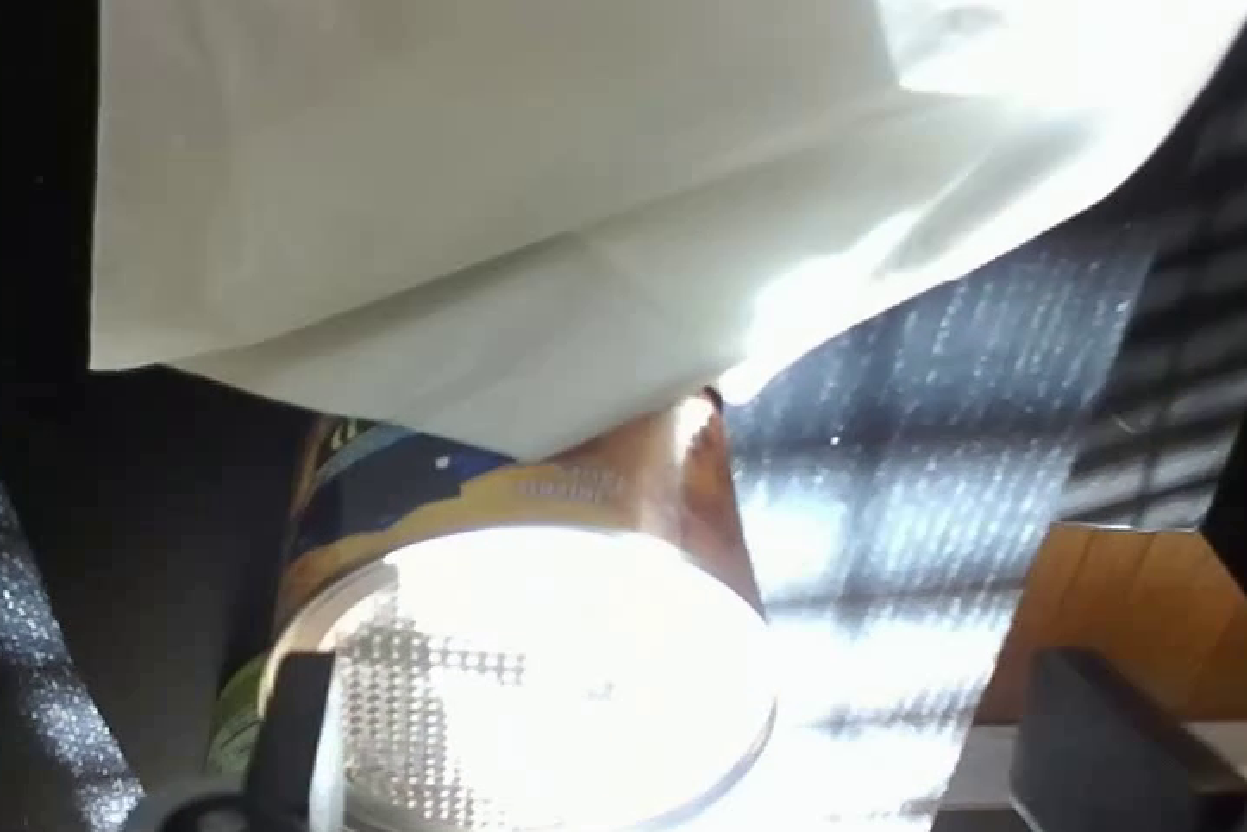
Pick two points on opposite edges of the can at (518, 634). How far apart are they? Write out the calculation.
Real size ~ 7.6 cm
Opposite edges: (271, 651), (762, 619)
Size in pixels = sqrt((762 - 271)**2 + (651 - 619)**2) = 492 px
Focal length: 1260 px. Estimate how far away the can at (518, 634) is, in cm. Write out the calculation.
Distance from the camera = focal length * real size / size in pixels = 1260 * 7.6 / 492 = 19.5 cm
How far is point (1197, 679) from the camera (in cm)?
144.3
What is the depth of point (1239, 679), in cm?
144.2
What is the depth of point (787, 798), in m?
0.331
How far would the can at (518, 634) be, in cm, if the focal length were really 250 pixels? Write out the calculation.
Distance from the camera = focal length * real size / size in pixels = 250 * 7.6 / 492 = 3.9 cm
